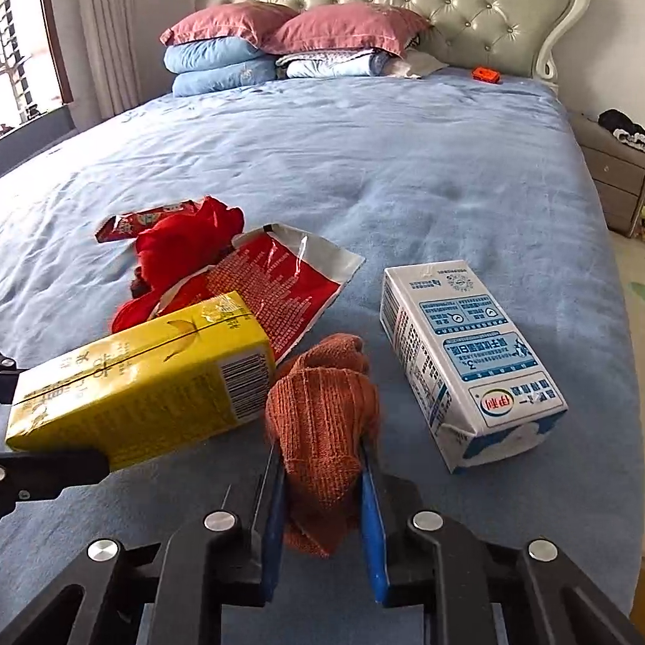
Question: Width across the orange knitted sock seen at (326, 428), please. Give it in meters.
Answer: 0.029 m

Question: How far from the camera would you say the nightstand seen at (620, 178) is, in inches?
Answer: 42.4 in

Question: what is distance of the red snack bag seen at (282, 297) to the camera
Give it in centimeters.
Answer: 20.5 cm

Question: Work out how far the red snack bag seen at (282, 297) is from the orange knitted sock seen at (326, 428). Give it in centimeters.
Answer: 11.1 cm

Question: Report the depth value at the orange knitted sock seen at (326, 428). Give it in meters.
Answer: 0.110 m

